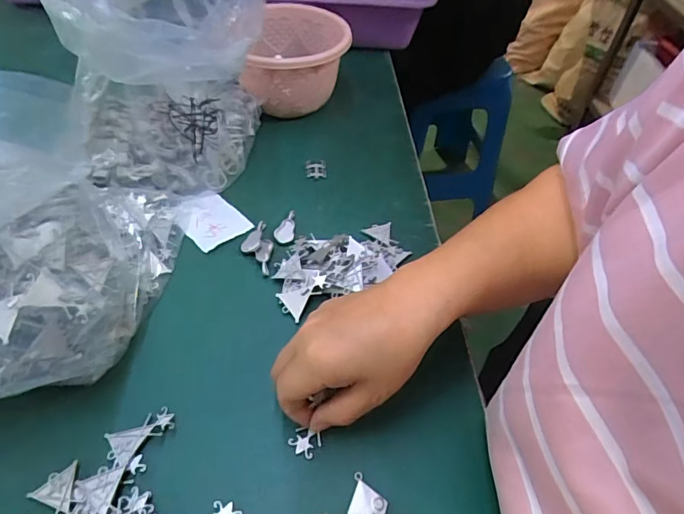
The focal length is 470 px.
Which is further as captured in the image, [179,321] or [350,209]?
[350,209]

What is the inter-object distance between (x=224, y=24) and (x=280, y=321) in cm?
24.4

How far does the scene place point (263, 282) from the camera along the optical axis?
0.406 metres

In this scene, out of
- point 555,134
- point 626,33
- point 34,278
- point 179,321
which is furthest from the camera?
point 555,134

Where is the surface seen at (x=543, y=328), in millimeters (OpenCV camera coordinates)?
(112, 40, 258)

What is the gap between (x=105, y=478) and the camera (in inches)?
11.47

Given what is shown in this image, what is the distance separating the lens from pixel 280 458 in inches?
12.19

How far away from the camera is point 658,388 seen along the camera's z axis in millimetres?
193

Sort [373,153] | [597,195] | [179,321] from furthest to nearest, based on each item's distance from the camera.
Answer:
[373,153] → [179,321] → [597,195]

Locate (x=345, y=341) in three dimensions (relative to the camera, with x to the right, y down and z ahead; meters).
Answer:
(0.002, 0.051, 0.281)

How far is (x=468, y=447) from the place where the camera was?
0.317 m

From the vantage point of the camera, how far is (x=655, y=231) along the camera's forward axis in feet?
0.653

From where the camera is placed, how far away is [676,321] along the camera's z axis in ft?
0.609

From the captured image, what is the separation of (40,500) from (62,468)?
2.0cm

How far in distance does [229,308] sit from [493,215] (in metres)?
0.223

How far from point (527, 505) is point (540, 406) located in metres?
0.054

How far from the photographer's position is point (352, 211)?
46.4cm

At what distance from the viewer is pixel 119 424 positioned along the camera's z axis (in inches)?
12.53

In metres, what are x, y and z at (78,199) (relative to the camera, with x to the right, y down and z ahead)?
(-0.202, -0.044, 0.356)

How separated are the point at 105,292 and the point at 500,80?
1.013 metres

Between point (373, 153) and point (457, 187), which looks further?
point (457, 187)

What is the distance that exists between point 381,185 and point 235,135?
0.554 feet

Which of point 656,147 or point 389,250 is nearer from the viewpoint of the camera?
point 656,147
